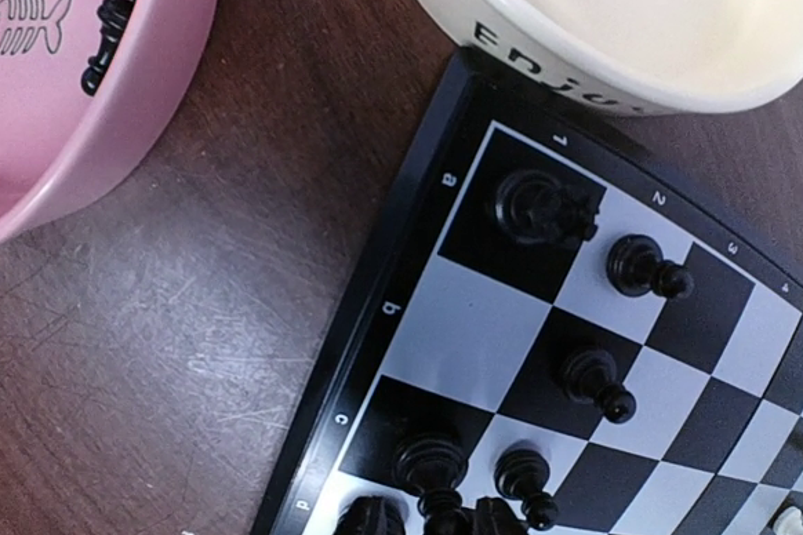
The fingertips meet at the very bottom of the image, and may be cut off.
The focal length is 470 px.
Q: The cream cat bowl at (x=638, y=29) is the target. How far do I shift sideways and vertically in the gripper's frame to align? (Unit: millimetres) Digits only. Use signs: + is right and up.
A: 55, 104
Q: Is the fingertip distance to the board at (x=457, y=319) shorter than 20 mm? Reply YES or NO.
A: NO
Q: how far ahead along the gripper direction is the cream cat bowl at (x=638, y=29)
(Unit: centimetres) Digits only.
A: 5.7
